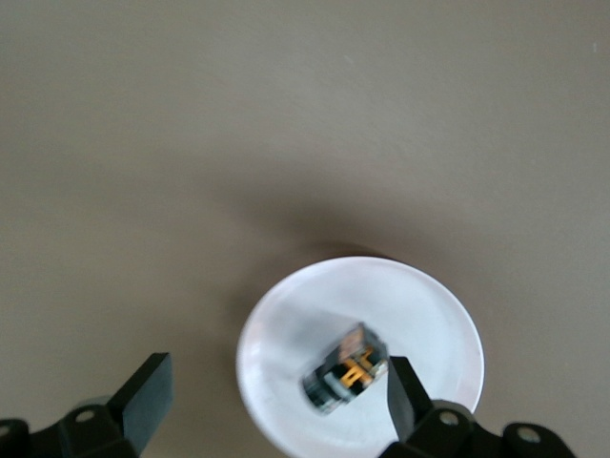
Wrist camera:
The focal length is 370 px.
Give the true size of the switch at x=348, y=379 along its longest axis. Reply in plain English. That's around 6.8 centimetres.
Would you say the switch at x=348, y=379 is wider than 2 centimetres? yes
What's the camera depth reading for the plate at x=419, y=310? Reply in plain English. Roughly 27.7 centimetres from the viewpoint.
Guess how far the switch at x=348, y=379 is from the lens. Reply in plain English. Approximately 26.3 centimetres.
